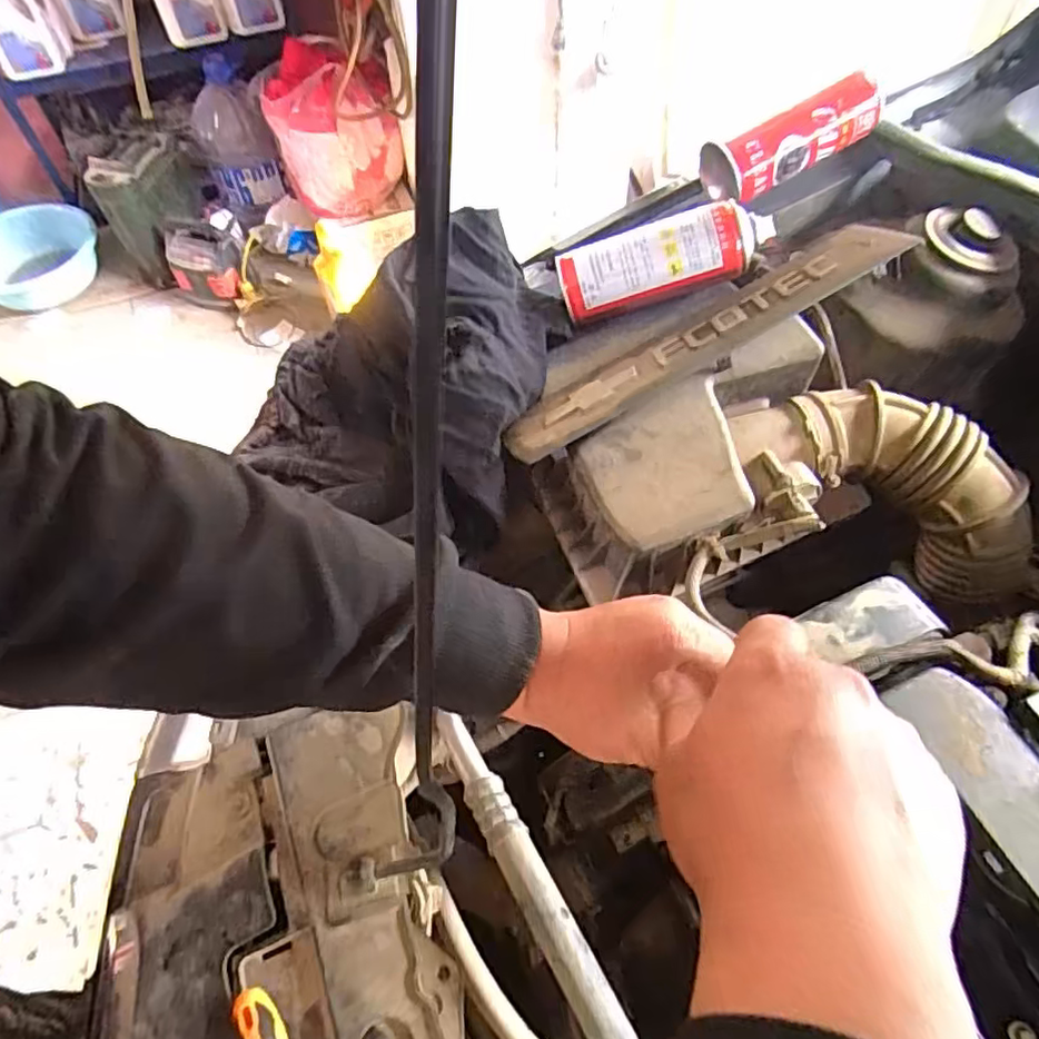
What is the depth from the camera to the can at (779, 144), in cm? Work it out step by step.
Opposite edges: (702, 185), (882, 98)
Real size across the line of sight ≈ 18.5 cm
Size in the image = √((882 − 702)² + (185 − 98)²) = 200 px
Focal length ≈ 690 px
Distance = focal length × real size / size in the image = 690 × 18.5 / 200 = 63.8 cm
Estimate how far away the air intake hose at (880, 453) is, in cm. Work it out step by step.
Opposite edges: (760, 411), (1029, 588)
Real size across the line of sight ≈ 26.3 cm
Size in the image = √((1029 − 760)² + (588 − 411)²) = 322 px
Distance = focal length × real size / size in the image = 690 × 26.3 / 322 = 56.4 cm
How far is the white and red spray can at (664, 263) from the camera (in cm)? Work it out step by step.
Opposite edges: (561, 291), (773, 227)
Real size across the line of sight ≈ 19.6 cm
Size in the image = √((773 − 561)² + (291 − 227)²) = 221 px
Distance = focal length × real size / size in the image = 690 × 19.6 / 221 = 61.2 cm
